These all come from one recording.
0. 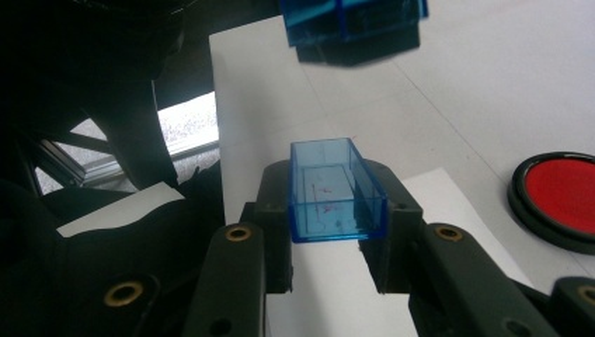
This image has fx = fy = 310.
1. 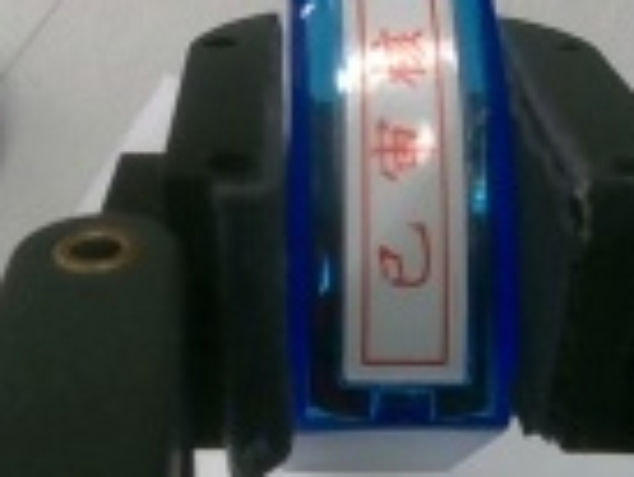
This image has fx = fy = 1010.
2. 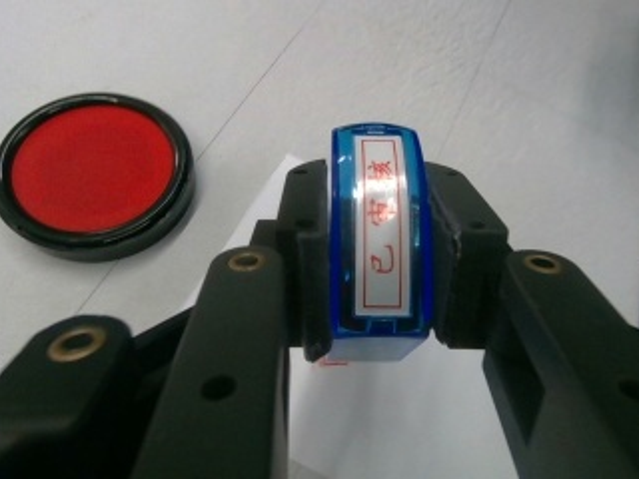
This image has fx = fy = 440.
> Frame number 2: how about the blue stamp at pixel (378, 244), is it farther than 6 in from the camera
no
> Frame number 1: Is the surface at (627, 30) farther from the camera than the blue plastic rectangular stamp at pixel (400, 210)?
yes
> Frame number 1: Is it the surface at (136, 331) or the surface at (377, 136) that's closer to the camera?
surface at (136, 331)
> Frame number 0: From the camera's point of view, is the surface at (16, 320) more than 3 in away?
yes
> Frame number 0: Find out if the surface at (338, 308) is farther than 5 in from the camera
yes
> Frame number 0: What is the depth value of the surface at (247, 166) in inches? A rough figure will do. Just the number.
11
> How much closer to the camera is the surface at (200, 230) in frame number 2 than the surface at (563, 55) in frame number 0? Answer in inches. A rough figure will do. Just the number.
4
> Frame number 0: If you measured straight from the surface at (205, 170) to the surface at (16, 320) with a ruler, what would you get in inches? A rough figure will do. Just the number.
8
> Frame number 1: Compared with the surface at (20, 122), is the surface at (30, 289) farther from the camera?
no
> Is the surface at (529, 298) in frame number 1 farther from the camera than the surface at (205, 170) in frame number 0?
no
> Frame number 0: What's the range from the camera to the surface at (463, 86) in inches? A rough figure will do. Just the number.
11
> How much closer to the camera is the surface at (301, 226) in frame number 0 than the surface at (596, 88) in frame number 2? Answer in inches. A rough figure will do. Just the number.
6
